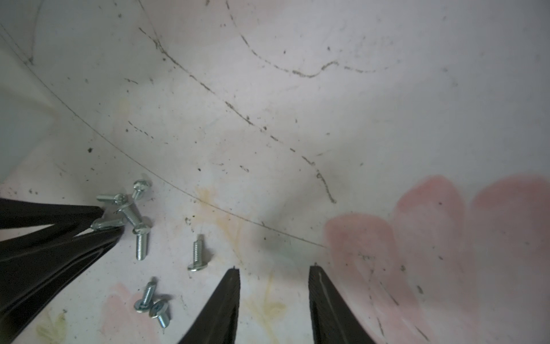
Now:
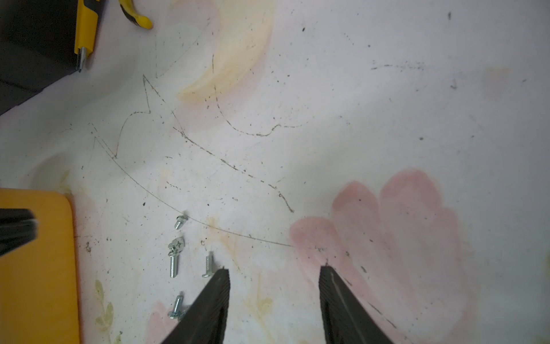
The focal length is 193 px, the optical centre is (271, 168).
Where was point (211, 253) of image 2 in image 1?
[201, 237]
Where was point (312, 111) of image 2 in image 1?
[398, 49]
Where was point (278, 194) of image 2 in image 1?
[316, 174]
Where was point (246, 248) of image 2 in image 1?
[255, 239]
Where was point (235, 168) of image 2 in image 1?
[248, 120]
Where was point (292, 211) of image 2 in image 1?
[333, 202]
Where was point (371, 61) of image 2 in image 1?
out of view
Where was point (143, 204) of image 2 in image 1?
[89, 150]
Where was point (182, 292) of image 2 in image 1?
[155, 278]
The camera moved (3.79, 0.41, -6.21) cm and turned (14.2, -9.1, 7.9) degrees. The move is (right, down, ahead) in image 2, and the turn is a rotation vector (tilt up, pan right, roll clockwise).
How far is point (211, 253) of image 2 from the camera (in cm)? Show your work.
Match in image 1: (201, 237)
Lens distortion: small, but non-square pixels can throw off triangulation
Estimated depth ≈ 18.1 cm
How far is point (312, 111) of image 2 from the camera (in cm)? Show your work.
Match in image 1: (398, 49)
Lens distortion: small, but non-square pixels can throw off triangulation
Estimated depth ≈ 15.8 cm
